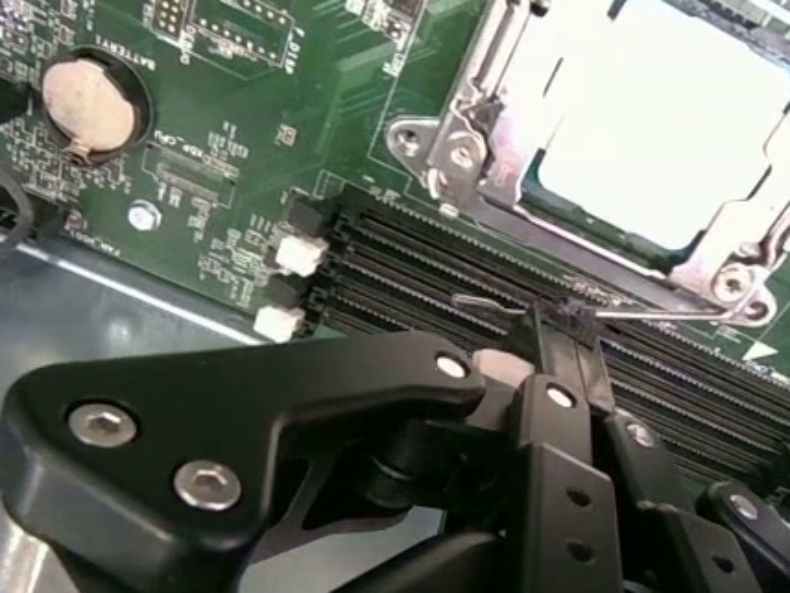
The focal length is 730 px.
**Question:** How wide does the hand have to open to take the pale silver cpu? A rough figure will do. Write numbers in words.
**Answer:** Forty-three millimetres.

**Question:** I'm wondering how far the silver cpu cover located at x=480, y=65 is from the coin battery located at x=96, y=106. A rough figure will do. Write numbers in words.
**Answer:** Eighty-five millimetres.

